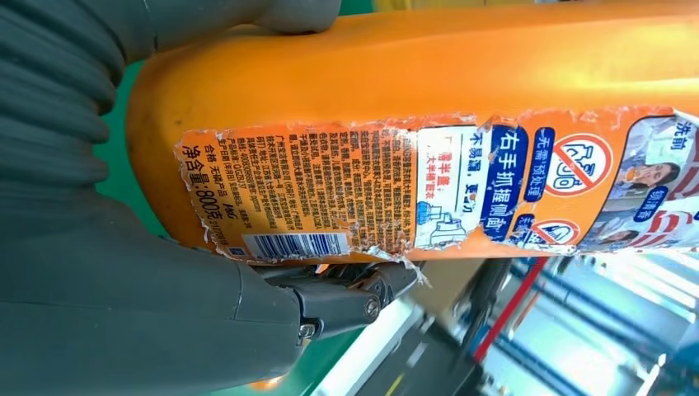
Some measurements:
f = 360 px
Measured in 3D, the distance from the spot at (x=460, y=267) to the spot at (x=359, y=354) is 11.4 inches.
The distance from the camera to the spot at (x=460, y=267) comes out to 30.4 inches.
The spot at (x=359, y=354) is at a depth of 30.3 inches.
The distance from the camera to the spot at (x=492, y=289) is 28.8 inches.
